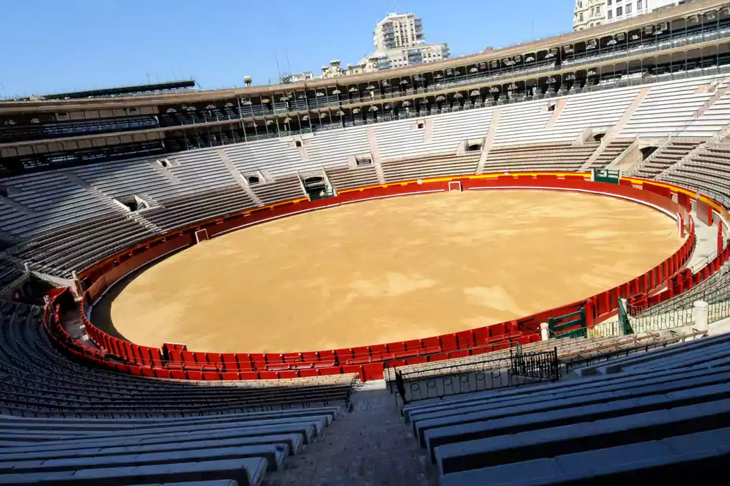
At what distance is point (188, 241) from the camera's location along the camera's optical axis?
117 feet

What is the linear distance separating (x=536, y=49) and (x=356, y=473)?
4983cm

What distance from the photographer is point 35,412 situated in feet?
38.2

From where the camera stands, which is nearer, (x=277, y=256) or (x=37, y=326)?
(x=37, y=326)

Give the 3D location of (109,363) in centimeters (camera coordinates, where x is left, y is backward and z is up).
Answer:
(895, -1753, -422)

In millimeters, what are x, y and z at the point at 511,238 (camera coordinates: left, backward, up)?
(-7907, -27168, 259)

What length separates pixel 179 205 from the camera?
39787mm

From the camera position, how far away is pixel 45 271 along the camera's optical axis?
27463 millimetres

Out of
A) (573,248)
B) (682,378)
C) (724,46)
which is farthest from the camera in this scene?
(724,46)

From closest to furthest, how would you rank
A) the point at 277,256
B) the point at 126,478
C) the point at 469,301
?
the point at 126,478 → the point at 469,301 → the point at 277,256

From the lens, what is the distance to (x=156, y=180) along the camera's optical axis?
42430 mm

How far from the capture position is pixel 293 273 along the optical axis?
26072mm

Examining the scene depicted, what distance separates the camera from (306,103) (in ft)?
179

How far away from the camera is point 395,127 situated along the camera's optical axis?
53.3 m

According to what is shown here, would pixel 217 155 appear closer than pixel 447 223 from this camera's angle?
No

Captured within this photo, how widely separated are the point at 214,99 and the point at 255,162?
887 centimetres

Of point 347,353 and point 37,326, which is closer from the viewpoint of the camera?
point 347,353

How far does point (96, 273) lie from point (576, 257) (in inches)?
990

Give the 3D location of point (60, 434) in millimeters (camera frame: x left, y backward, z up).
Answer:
(5269, -8660, -3305)

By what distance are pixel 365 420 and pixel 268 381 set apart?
6267mm

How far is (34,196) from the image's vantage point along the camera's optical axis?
35121 mm

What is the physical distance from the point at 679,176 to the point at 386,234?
717 inches

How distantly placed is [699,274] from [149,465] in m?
19.2
